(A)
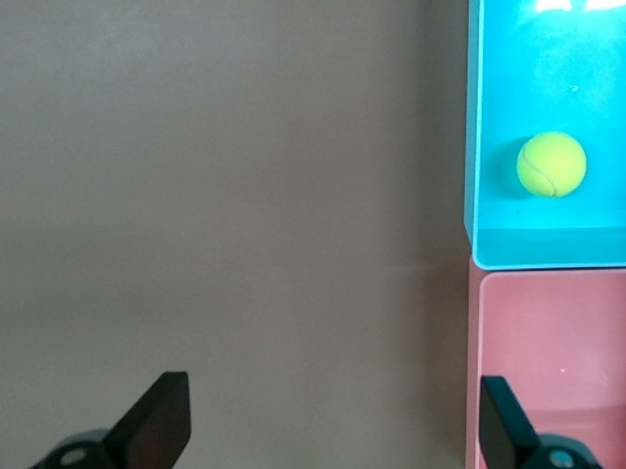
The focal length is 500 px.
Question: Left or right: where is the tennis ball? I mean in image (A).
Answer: right

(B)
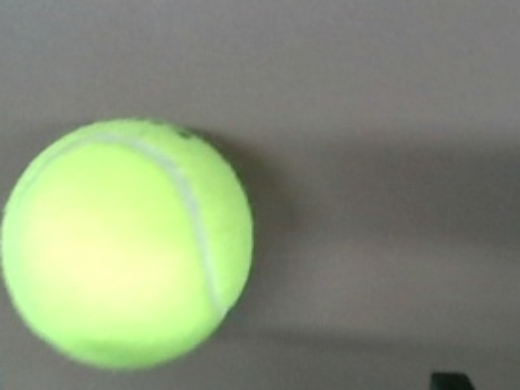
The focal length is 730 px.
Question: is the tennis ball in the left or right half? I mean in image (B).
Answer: left

